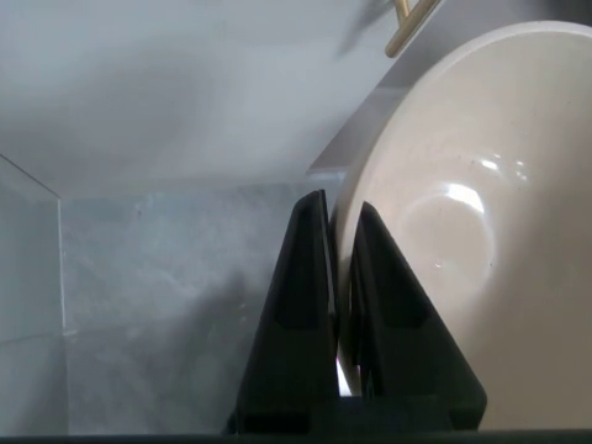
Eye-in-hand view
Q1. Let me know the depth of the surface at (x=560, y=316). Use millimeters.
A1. About 158 mm.

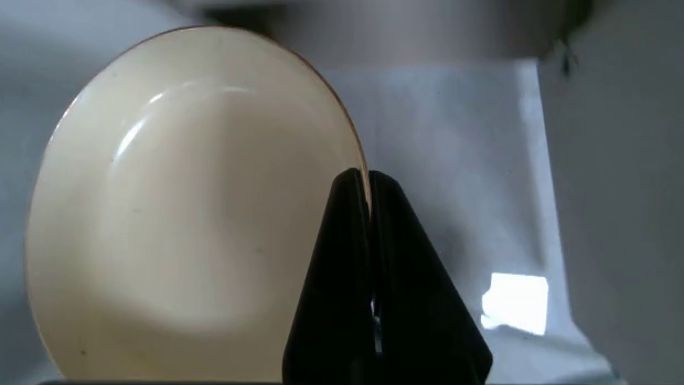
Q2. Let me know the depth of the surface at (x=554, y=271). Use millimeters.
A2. About 647 mm.

